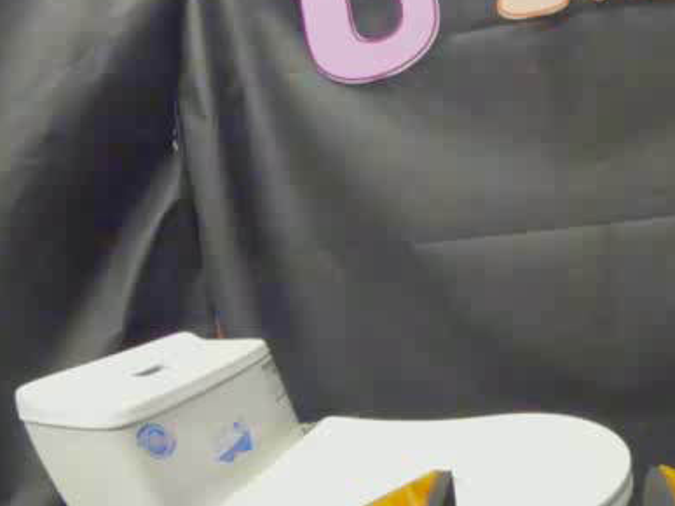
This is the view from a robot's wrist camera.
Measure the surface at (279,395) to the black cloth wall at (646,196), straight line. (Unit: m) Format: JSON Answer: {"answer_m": 0.615}
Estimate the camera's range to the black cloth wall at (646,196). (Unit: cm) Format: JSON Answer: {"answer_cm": 72.5}
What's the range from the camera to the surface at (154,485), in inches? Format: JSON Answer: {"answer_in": 20.2}
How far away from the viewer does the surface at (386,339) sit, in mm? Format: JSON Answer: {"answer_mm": 958}
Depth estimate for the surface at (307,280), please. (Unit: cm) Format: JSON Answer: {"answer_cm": 101.3}
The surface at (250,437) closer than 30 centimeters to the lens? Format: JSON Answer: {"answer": false}
